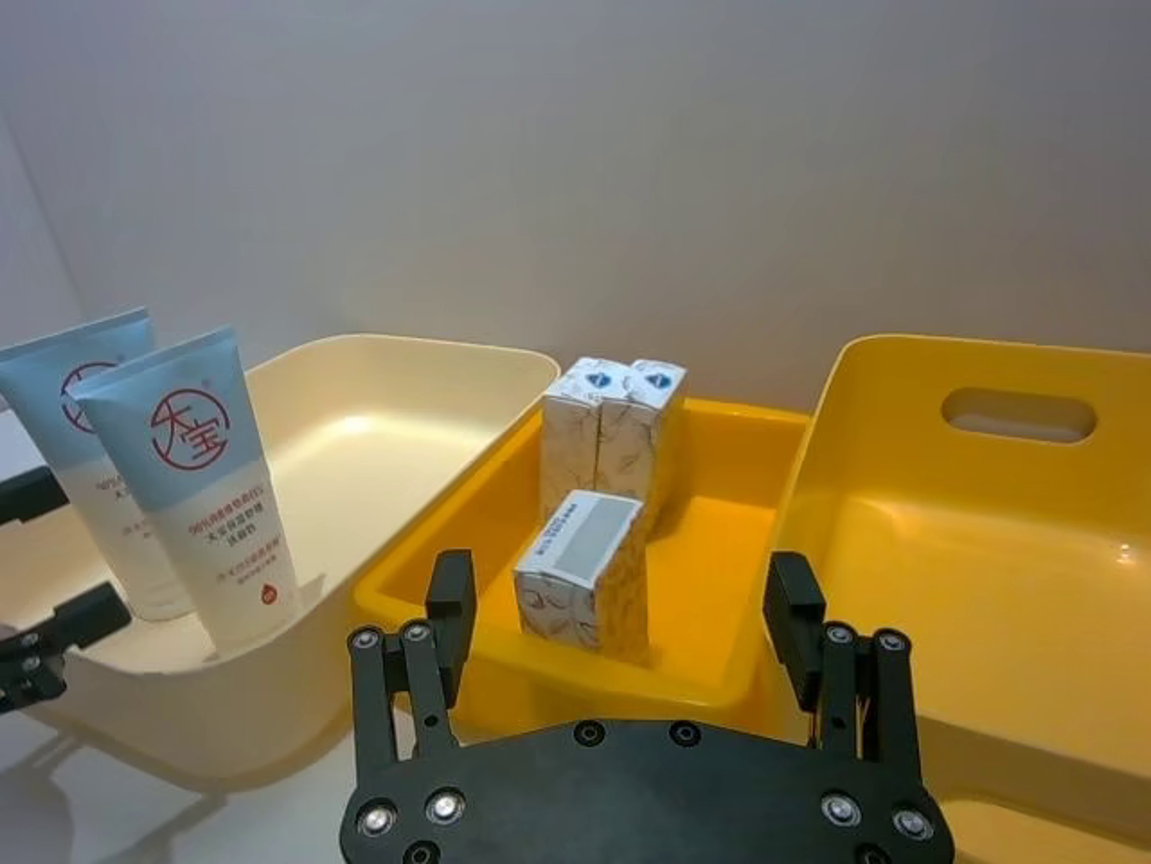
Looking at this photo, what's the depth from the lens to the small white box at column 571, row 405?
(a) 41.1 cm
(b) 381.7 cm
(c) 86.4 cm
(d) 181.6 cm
a
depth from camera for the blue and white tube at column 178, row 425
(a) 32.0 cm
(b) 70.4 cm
a
